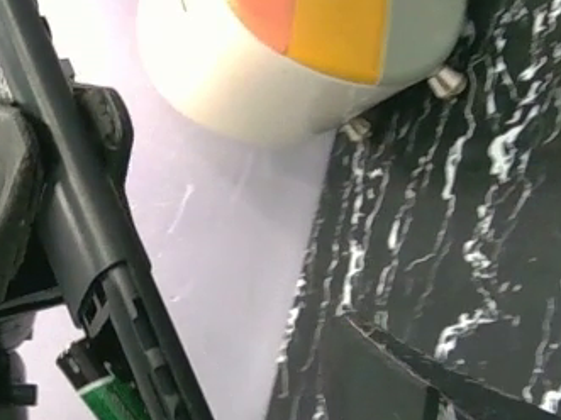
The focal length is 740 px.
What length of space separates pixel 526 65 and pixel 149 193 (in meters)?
0.367

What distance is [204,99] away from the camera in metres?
0.646

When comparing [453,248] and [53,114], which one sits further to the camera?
[453,248]

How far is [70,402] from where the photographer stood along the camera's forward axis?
731mm

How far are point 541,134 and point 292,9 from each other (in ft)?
0.656

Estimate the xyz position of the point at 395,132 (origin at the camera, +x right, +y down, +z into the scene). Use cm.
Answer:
(10.4, -7.2, 72.6)

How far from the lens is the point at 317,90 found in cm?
59.4

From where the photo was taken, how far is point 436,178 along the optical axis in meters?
0.655

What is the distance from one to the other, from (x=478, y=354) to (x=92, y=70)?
0.442m

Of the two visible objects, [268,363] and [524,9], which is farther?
[268,363]

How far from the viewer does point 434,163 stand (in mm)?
664

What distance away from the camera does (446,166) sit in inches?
25.47

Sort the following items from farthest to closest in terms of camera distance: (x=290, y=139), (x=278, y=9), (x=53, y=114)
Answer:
(x=290, y=139)
(x=278, y=9)
(x=53, y=114)

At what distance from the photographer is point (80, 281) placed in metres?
0.157

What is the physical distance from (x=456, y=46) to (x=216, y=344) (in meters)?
0.382

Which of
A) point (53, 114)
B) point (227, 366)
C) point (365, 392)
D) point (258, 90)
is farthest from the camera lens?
point (227, 366)

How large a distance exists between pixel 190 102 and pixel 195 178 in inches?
5.28

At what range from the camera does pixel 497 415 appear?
95 millimetres

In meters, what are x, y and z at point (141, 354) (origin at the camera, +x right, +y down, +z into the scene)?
(-0.028, 0.029, 0.143)

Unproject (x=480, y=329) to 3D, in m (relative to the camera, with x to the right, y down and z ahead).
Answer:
(0.142, 0.088, 0.565)

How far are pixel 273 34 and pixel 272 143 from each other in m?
0.166

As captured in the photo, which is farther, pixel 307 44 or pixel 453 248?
pixel 453 248

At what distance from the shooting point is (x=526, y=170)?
569 mm
